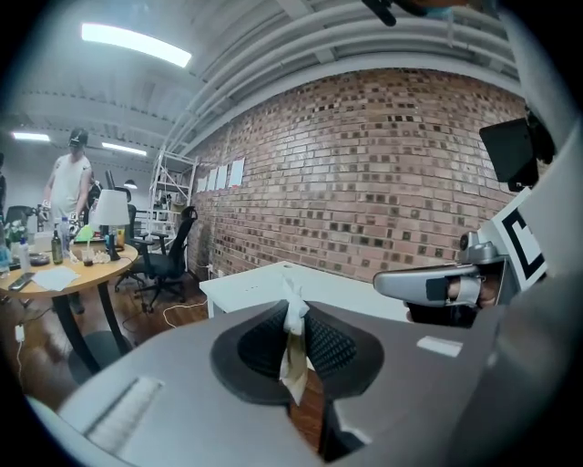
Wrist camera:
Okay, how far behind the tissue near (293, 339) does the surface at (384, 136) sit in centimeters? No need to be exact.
54
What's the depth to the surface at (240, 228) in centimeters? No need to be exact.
125
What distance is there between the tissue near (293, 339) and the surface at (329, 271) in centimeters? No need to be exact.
78
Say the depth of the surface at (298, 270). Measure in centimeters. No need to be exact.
80
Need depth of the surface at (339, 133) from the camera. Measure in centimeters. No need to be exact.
78
